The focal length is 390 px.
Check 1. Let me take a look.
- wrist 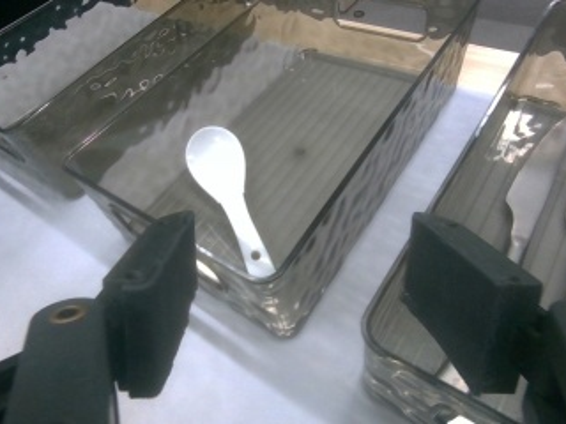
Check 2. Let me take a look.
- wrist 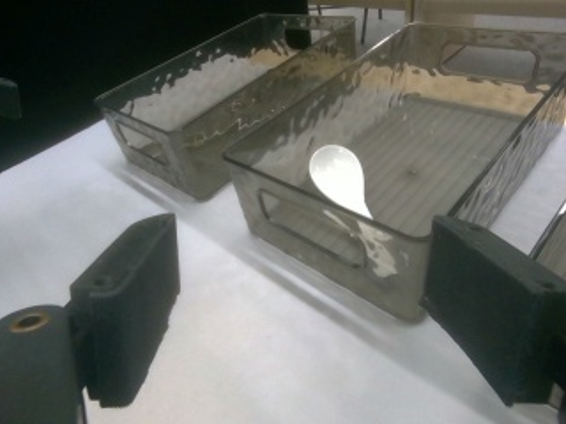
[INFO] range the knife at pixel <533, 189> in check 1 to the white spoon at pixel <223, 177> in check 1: 204 millimetres.
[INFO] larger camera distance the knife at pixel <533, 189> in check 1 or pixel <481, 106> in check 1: Pixel <481, 106> in check 1.
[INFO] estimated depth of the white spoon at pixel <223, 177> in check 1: 274 millimetres.
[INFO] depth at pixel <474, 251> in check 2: 83 millimetres.
